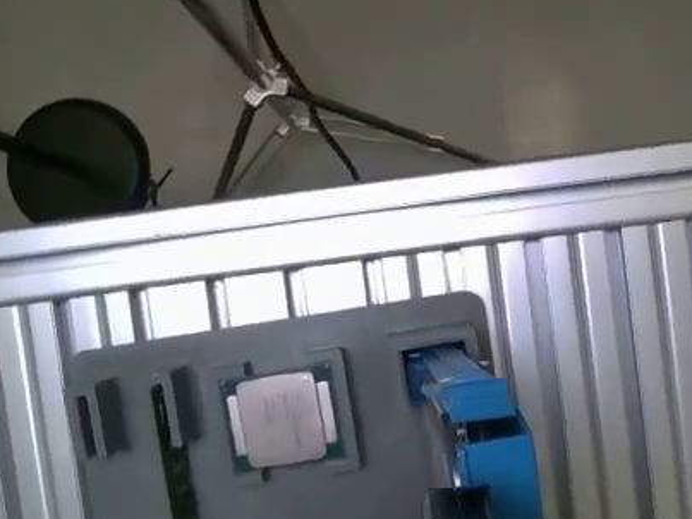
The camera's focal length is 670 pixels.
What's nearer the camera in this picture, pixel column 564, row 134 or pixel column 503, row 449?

Pixel column 503, row 449

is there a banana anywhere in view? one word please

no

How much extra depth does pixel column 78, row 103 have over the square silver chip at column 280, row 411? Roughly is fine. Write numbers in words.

Eight hundred sixty-four millimetres

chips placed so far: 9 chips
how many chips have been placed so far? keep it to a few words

9 chips

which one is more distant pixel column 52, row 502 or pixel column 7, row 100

Pixel column 7, row 100

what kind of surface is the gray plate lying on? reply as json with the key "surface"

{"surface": "grooved silver metal"}

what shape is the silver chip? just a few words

roughly square

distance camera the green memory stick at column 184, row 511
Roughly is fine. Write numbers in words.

Three hundred eighteen millimetres

